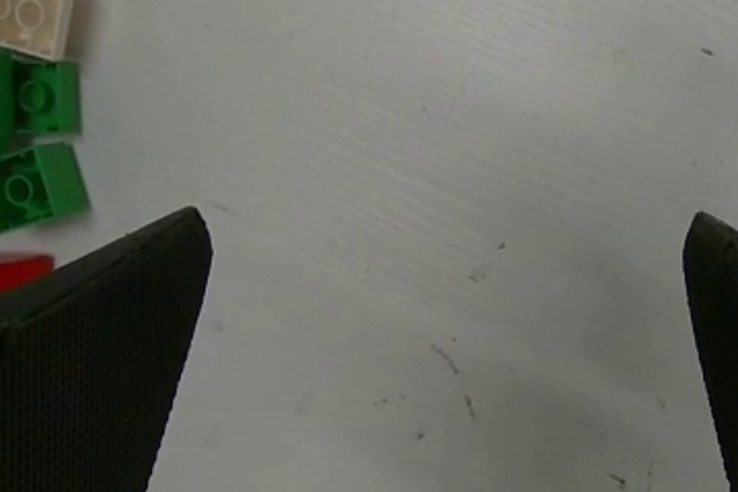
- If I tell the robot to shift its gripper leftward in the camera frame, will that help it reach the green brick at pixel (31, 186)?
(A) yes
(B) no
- A
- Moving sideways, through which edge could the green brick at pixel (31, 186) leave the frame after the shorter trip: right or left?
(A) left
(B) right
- A
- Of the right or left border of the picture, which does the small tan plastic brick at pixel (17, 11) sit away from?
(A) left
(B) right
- B
